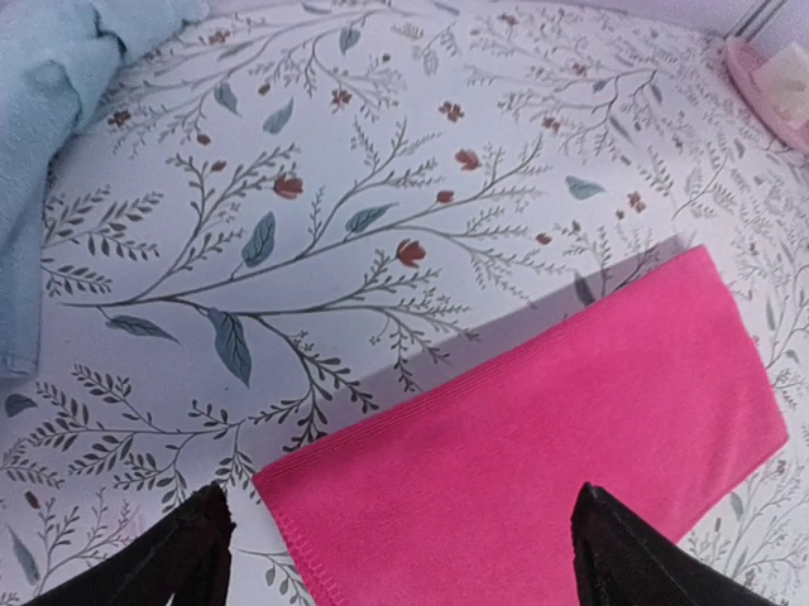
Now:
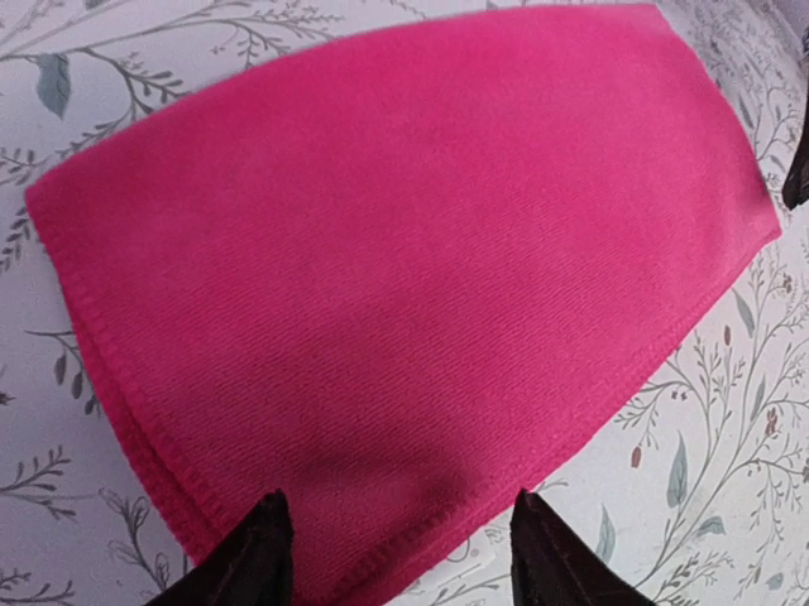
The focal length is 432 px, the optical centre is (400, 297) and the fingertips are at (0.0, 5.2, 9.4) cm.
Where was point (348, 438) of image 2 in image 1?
out of view
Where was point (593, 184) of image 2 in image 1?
[632, 451]
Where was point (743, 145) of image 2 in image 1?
[758, 378]
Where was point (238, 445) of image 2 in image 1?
out of view
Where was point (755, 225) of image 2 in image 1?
[759, 445]
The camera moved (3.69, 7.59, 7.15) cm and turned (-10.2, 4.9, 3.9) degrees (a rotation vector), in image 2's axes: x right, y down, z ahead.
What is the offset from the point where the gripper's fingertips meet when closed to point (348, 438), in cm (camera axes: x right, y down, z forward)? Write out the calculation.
Match in image 1: out of view, so can't triangulate
Estimated depth ≈ 10.3 cm
Right of the camera ≈ -1.3 cm
Down from the camera ≈ 3.5 cm
Offset = (right, down, depth) - fingertips = (-1.3, 3.5, 10.3) - (0.0, 5.2, 9.4) = (-1.3, -1.7, 0.9) cm
Between the fingers? no
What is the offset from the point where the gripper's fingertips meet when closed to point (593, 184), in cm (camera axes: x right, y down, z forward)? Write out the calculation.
Match in image 1: (632, 451)
Lens distortion: too large to triangulate
Estimated depth ≈ 14.2 cm
Right of the camera ≈ 7.0 cm
Down from the camera ≈ -4.1 cm
Offset = (right, down, depth) - fingertips = (7.0, -4.1, 14.2) - (0.0, 5.2, 9.4) = (7.0, -9.3, 4.8) cm
Between the fingers? no
